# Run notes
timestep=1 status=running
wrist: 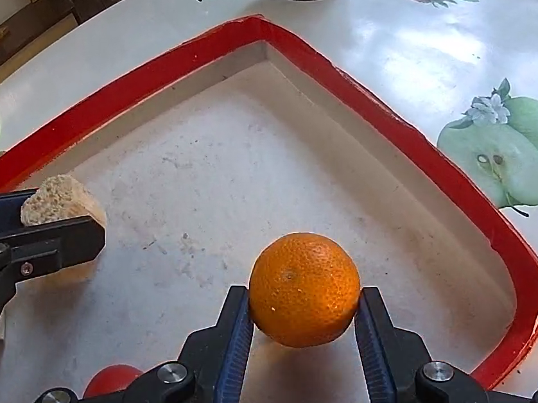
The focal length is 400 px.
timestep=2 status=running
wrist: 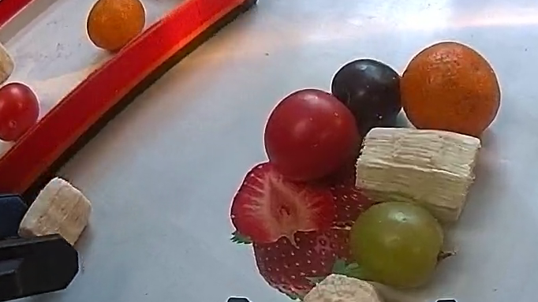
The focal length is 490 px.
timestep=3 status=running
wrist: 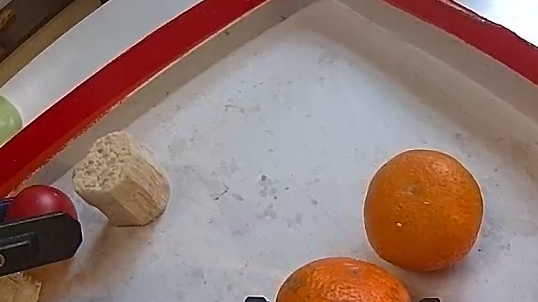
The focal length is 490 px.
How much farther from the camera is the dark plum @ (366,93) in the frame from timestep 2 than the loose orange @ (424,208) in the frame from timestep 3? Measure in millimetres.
46 mm.

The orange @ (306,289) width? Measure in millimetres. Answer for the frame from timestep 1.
32 mm.

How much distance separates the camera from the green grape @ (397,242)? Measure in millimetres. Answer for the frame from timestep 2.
137 mm.

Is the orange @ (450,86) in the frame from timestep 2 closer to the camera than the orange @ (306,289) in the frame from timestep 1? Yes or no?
No.

